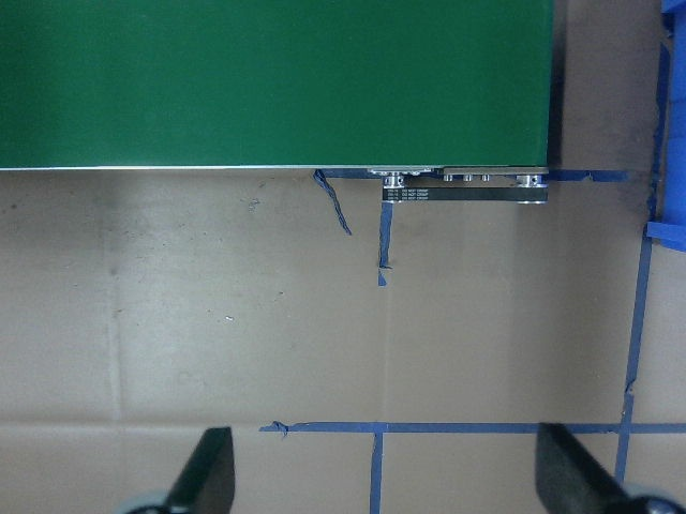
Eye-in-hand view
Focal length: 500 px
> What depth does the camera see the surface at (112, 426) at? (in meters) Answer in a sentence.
The distance from the camera to the surface at (112, 426) is 0.471 m.
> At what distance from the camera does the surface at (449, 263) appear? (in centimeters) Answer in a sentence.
The surface at (449, 263) lies at roughly 45.3 cm from the camera.
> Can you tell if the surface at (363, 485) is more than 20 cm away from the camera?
yep
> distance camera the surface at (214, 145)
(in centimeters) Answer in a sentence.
The camera sees the surface at (214, 145) at a depth of 36.5 cm.
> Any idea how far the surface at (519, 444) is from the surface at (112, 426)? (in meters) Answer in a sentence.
The real-world distance between the surface at (519, 444) and the surface at (112, 426) is approximately 0.389 m.
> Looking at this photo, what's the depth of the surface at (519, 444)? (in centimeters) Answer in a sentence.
The surface at (519, 444) is at a depth of 47.9 cm.
